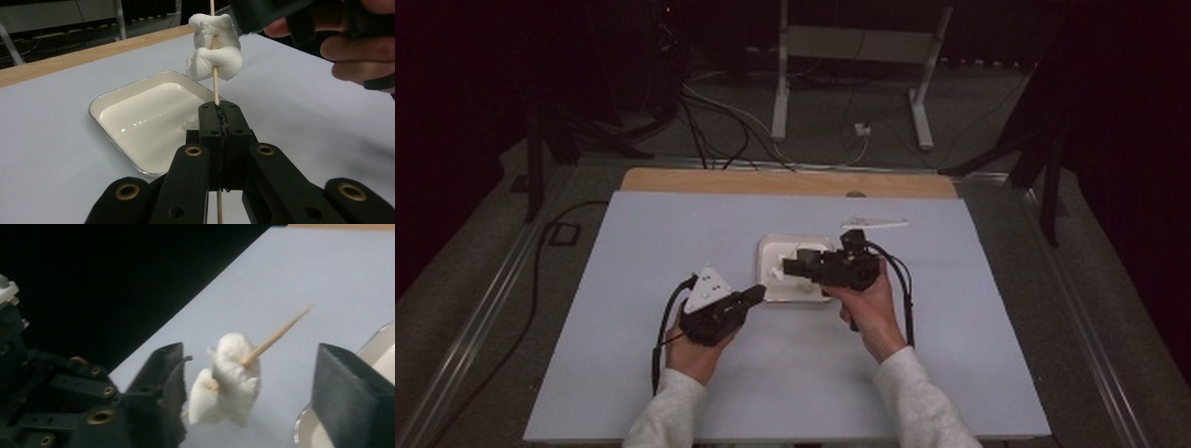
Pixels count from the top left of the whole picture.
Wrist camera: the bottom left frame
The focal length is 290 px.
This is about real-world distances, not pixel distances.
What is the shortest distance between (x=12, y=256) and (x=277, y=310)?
2.220 feet

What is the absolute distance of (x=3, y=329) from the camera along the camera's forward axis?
0.174 meters

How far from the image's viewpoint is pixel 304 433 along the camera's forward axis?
216 mm

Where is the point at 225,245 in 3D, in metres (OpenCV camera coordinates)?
(0.087, -0.268, 0.868)

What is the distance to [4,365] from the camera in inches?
7.11

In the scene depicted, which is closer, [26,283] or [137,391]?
[137,391]

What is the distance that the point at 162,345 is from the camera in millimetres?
469

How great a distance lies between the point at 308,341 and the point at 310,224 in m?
0.300

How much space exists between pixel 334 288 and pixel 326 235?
0.426ft

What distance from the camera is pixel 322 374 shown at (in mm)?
92

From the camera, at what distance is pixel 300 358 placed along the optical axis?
28.6 cm

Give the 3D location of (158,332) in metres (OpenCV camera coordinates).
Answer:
(-0.067, -0.006, 0.510)

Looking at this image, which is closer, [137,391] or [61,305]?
[137,391]

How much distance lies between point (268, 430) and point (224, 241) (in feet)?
2.338

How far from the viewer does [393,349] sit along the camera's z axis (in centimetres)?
23.0

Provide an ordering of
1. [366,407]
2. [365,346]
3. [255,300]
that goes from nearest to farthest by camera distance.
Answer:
[366,407]
[365,346]
[255,300]

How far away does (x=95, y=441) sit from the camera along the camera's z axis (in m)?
0.061

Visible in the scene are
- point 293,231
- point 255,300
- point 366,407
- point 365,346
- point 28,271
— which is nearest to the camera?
point 366,407

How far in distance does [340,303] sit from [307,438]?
16.1 centimetres

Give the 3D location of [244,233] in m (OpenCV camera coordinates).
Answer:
(0.144, -0.308, 0.877)

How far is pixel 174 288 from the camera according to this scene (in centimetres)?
85.7

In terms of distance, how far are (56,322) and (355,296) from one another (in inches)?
29.17

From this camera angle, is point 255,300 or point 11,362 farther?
point 255,300
